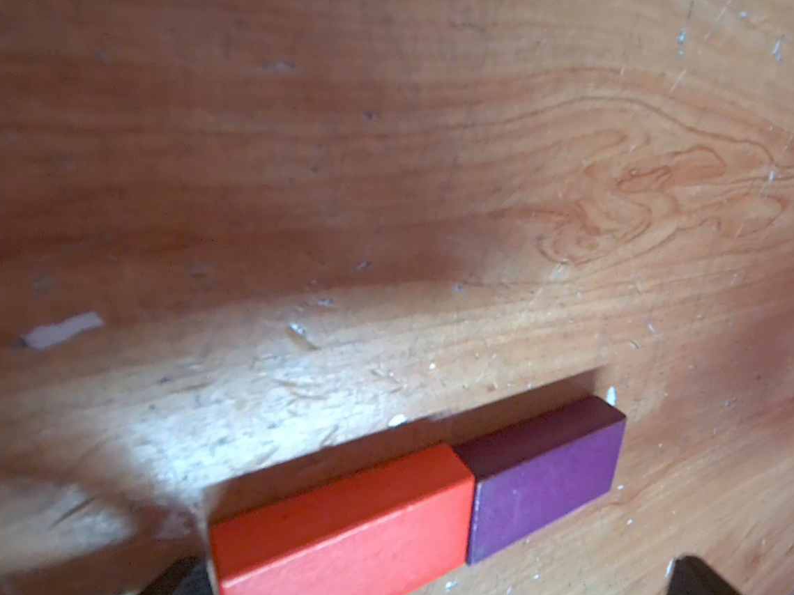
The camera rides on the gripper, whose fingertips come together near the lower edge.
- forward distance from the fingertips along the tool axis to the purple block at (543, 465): 38 mm
